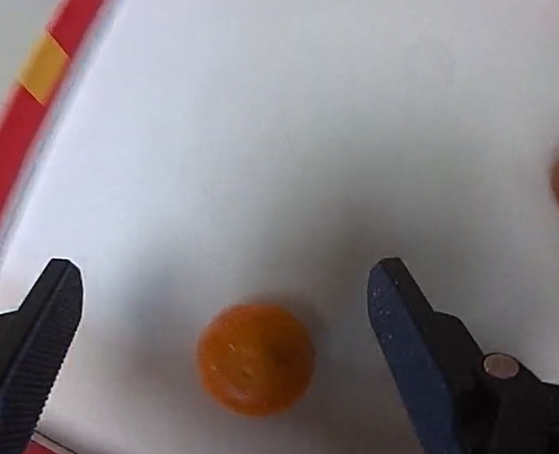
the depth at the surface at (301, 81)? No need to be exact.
18 centimetres

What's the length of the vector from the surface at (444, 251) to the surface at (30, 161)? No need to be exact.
16 centimetres

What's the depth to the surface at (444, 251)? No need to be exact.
16 centimetres

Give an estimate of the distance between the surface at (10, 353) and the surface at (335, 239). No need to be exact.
11 centimetres

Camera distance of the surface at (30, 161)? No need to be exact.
18 centimetres

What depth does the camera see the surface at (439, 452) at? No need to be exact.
8 centimetres

